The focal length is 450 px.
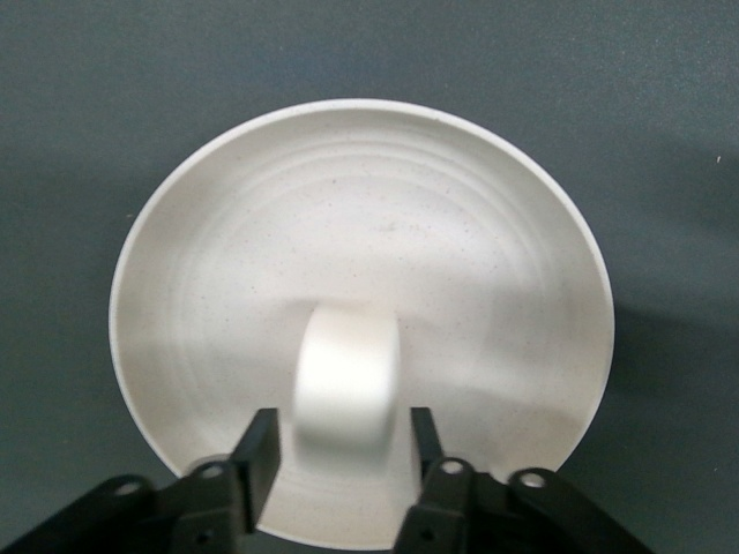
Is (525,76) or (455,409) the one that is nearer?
(525,76)

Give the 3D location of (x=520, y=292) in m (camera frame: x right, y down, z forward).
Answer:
(0.060, 0.004, 0.182)

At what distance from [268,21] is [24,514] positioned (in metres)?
0.275

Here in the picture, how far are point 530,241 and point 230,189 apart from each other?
0.115m

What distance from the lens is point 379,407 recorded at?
0.517ft

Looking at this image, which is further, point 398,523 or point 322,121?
point 398,523

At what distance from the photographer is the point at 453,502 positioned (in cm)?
10.0

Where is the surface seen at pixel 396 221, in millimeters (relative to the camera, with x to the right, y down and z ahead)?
(9, -24, 176)

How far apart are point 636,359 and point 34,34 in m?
0.275

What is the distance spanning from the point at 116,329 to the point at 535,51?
0.618 ft

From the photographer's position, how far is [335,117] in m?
0.149

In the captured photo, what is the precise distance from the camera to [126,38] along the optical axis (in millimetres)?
161

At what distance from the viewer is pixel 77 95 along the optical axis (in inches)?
6.61

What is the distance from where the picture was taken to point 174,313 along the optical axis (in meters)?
0.183

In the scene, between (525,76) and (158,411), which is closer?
(525,76)

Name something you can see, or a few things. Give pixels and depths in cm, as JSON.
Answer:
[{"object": "white bun", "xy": [348, 371], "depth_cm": 15.8}, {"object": "plate", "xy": [462, 255], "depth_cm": 18.0}]

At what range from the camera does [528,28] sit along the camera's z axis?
158 mm

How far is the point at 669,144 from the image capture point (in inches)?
6.69
